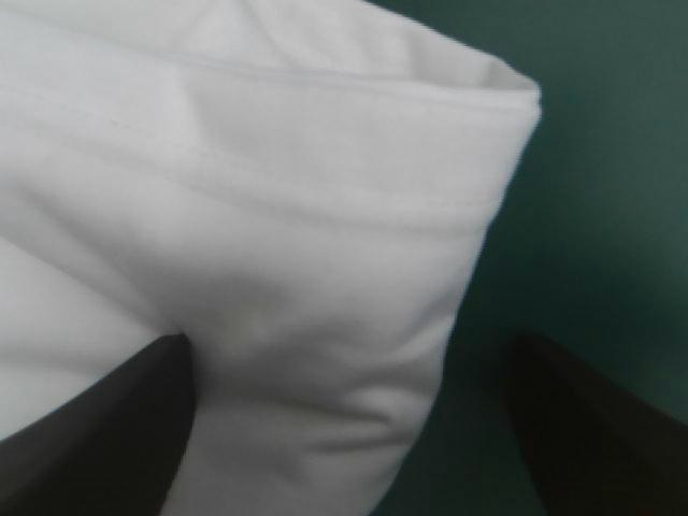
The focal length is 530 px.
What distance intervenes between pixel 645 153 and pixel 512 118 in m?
0.033

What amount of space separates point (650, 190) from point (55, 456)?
0.118 meters

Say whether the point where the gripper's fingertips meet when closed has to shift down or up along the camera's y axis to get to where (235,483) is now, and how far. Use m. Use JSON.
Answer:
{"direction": "down", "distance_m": 0.029}

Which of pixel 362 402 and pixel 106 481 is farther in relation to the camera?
pixel 362 402

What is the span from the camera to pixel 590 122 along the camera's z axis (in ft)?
0.373

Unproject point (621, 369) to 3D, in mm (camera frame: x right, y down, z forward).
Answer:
(63, 31, 121)

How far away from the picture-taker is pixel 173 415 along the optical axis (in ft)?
0.359

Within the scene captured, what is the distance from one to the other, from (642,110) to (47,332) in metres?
0.139

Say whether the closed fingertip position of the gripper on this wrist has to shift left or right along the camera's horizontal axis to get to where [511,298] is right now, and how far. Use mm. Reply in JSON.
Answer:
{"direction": "right", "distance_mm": 38}

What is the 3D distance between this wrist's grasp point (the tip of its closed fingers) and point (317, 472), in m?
0.024

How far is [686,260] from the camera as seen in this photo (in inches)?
4.46

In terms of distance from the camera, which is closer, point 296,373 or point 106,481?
point 106,481

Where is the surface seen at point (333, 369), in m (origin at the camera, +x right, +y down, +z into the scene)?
(-0.002, 0.029, 0.112)

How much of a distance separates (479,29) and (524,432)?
0.288 ft

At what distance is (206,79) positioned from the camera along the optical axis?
0.110 metres

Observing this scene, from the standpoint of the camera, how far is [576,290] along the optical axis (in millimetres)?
121

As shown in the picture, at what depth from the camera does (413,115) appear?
0.100 meters

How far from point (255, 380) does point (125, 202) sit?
0.047 meters

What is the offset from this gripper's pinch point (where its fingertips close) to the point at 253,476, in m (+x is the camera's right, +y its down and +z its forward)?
(-0.023, 0.026, 0.006)

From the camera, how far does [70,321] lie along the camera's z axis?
12.4cm

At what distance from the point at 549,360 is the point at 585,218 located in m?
0.034

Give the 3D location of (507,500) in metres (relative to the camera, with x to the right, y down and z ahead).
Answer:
(0.041, 0.067, 0.135)

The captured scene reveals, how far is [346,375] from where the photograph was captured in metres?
0.112

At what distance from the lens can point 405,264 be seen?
0.339 ft
